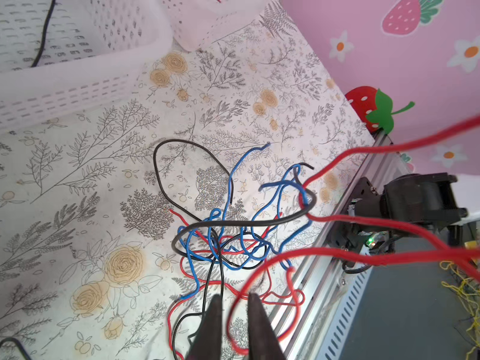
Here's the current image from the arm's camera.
> Is the part of the floral-printed table cover near (72, 280) lost if only the right half of the frame is kept?
yes
> Would the white basket near (103, 35) get closer to the centre if the camera's view shifted left?
yes
